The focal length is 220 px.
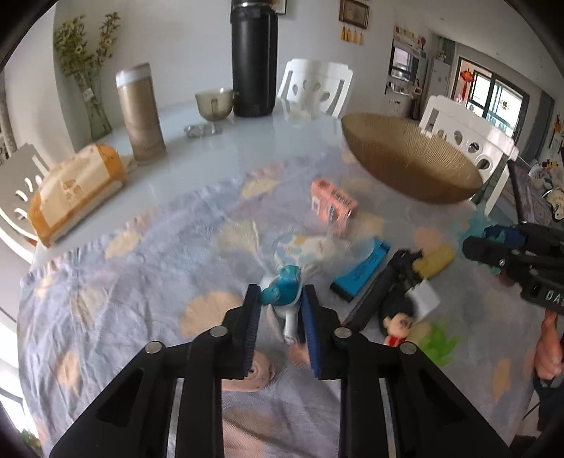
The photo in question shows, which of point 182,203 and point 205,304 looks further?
point 182,203

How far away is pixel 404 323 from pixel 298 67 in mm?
954

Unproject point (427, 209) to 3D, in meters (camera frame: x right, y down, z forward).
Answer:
(0.227, -0.041, 0.276)

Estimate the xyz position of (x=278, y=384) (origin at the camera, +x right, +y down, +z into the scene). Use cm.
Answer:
(-0.1, 10.9, 13.1)

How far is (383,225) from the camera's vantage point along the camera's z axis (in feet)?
0.810

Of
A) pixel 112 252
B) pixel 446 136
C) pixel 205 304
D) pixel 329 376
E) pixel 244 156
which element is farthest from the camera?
pixel 446 136

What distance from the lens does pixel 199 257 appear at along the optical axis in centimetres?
20.7

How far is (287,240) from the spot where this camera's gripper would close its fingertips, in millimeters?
83

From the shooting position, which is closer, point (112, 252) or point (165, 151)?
point (112, 252)

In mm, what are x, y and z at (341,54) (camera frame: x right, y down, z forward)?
(366, -1073, 911)

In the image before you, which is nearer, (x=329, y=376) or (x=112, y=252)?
(x=329, y=376)

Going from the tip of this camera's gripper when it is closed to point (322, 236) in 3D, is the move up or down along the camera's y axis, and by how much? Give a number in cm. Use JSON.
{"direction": "up", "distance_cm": 3.3}

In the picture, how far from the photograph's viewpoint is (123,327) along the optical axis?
14.6 centimetres

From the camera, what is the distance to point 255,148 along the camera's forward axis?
378 mm

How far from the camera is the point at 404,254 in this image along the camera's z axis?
17.8cm

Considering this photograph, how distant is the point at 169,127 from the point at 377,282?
0.620 meters

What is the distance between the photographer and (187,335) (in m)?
0.152

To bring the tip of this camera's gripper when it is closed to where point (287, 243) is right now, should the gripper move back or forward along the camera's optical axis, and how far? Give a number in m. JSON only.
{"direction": "forward", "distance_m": 0.073}

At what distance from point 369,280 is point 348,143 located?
0.676ft

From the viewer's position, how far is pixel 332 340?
73 mm

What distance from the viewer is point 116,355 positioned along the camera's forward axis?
0.416ft

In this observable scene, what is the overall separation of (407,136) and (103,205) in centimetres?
58.3

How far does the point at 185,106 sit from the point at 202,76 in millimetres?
179

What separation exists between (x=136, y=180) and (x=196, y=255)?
22.6 centimetres

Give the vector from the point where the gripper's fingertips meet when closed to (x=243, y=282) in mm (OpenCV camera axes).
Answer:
(-32, 8, 60)

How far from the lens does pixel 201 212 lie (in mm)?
250

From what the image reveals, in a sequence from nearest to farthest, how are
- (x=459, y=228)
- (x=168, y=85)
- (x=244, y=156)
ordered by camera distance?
(x=459, y=228) → (x=244, y=156) → (x=168, y=85)
